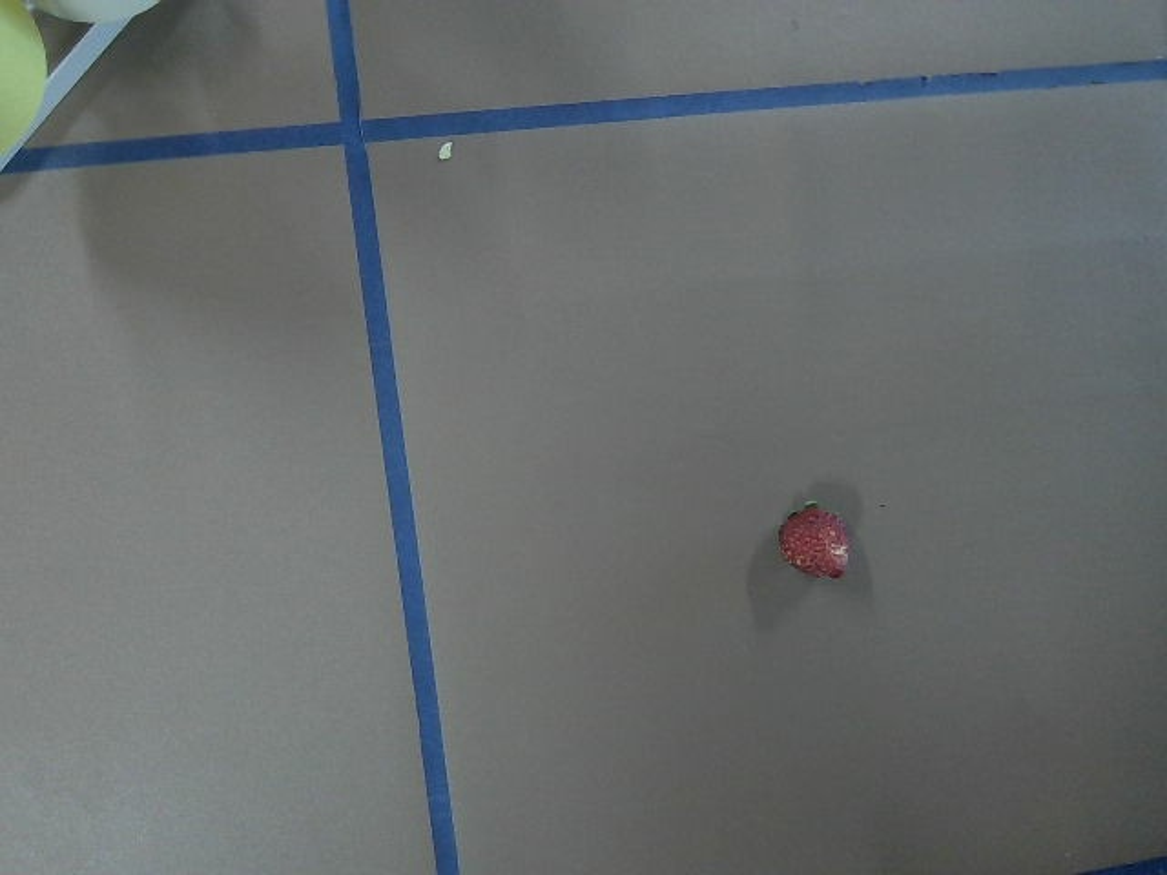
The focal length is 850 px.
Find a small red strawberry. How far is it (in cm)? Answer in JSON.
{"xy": [812, 536], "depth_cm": 37.2}
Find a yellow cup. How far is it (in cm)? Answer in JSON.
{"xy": [22, 46], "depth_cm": 27.4}
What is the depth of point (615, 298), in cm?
38.5
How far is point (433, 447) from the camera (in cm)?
37.9
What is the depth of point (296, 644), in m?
0.375
